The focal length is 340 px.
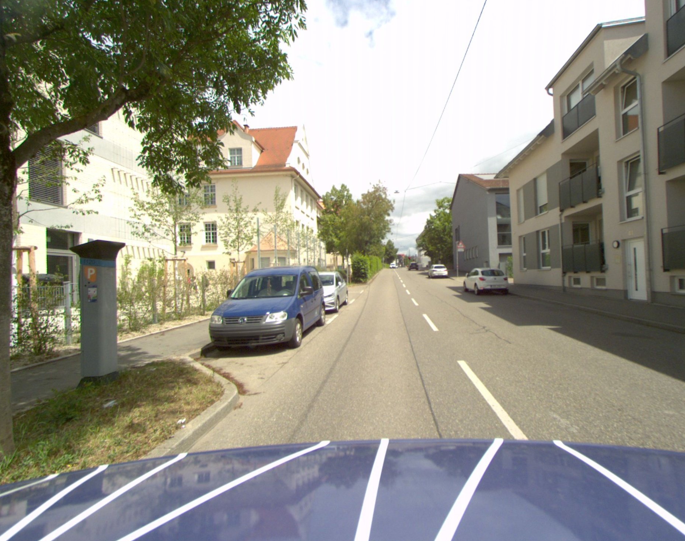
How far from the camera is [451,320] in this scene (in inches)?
401

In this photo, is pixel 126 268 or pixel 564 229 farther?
pixel 126 268

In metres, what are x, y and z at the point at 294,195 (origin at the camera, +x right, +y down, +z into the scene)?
(-4.62, -7.74, 35.91)

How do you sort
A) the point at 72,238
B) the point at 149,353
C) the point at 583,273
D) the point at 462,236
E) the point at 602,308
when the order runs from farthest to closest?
the point at 462,236
the point at 72,238
the point at 583,273
the point at 602,308
the point at 149,353

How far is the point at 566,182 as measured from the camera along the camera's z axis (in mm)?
14192

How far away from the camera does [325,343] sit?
818 cm

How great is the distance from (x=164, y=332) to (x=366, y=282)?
21.5 m

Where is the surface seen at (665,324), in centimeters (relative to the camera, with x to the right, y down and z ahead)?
(795, 133, 729)

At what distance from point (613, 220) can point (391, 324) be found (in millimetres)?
8861

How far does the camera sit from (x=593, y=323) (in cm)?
859

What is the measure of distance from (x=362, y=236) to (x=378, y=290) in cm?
968

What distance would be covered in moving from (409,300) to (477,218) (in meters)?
24.2

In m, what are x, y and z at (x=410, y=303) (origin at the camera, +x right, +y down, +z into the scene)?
(3.36, 1.57, 15.71)

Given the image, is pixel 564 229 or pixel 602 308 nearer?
pixel 602 308

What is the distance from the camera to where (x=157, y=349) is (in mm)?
7958

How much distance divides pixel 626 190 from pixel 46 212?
21072 mm

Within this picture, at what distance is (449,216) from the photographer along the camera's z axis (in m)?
58.5

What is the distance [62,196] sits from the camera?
15.0m

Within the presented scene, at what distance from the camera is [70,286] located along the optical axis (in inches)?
190

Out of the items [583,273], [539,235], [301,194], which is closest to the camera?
[583,273]

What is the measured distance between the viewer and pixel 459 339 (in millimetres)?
7614

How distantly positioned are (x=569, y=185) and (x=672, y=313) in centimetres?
739

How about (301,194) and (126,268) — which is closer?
(126,268)
